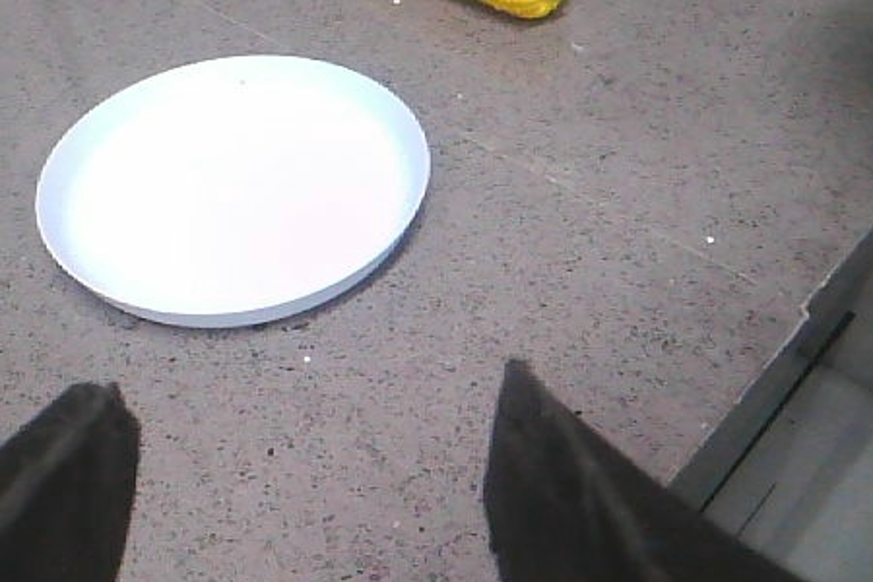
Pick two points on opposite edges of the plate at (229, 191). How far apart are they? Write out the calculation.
Physical span ~ 18.1 cm
Edge pixels: (39, 231), (427, 153)
Apparent span = sqrt((427 - 39)**2 + (231 - 153)**2) = 396 px
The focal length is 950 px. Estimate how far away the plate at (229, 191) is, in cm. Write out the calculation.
Depth = focal length * physical span / apparent span = 950 * 18.1 / 396 = 43.4 cm
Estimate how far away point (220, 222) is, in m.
0.442
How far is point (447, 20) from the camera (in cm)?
55.9
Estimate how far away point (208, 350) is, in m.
0.392
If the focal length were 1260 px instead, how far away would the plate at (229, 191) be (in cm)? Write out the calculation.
Depth = focal length * physical span / apparent span = 1260 * 18.1 / 396 = 57.6 cm
